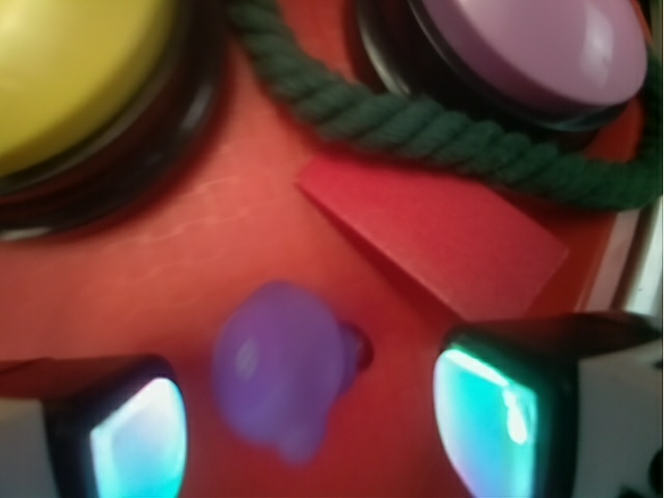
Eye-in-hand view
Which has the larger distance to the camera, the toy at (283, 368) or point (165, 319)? Point (165, 319)
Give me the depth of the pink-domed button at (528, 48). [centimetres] 6 centimetres
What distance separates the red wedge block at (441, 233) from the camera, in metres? 0.08 metres
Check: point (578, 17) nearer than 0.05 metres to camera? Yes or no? No
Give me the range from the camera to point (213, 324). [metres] 0.08 metres
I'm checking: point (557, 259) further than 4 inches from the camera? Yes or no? No
